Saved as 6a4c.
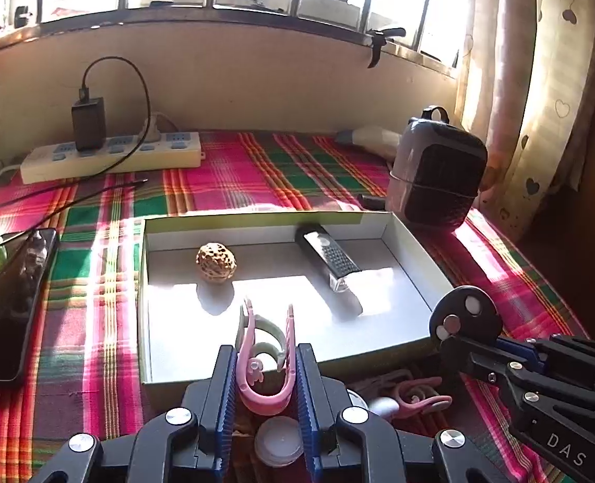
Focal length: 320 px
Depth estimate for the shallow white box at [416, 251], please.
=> 11.5 in from the camera.
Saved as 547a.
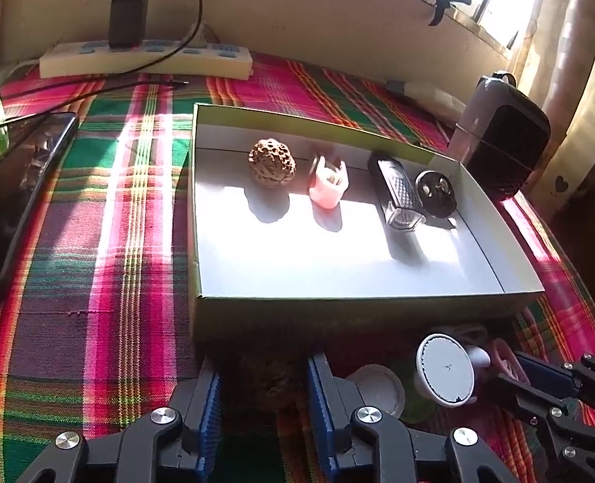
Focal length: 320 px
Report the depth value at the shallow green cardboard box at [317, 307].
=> I'd say 4.6 in.
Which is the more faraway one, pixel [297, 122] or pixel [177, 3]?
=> Pixel [177, 3] is the farther one.
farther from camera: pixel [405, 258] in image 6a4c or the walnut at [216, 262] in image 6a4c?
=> It's pixel [405, 258] in image 6a4c.
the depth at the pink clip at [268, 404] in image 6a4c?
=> Estimated at 3.8 in.
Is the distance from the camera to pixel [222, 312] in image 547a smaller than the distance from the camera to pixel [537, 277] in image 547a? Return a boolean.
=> true
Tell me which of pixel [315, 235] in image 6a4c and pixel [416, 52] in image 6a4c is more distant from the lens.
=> The farther one is pixel [416, 52] in image 6a4c.
